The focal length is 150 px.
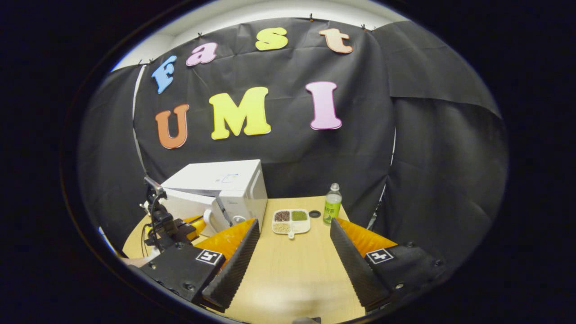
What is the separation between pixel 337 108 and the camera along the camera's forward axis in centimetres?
67.2

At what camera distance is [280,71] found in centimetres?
62.3

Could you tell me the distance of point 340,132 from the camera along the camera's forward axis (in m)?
0.725

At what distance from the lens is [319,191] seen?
34.38 inches

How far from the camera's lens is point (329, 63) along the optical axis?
58.1cm

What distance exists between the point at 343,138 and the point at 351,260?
749 mm

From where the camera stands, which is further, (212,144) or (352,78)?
(212,144)

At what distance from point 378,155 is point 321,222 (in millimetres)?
569

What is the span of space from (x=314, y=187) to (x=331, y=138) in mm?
347

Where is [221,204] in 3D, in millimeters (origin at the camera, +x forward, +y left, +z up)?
(402, 215, -141)

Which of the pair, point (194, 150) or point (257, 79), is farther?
point (194, 150)

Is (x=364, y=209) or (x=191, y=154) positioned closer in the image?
(x=191, y=154)

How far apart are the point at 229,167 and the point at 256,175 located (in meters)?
0.148

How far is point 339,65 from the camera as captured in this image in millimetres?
572

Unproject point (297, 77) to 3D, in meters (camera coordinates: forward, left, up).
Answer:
(0.633, -0.044, 0.533)

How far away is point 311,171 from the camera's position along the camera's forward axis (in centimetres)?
82.2

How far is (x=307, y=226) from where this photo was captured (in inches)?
20.81

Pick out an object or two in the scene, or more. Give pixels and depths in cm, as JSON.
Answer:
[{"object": "tray", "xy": [291, 220], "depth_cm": 57.2}, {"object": "small black cap", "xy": [315, 213], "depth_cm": 61.1}, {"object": "microwave", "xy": [225, 184], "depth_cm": 44.6}, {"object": "bottle", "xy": [332, 204], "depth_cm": 48.2}]
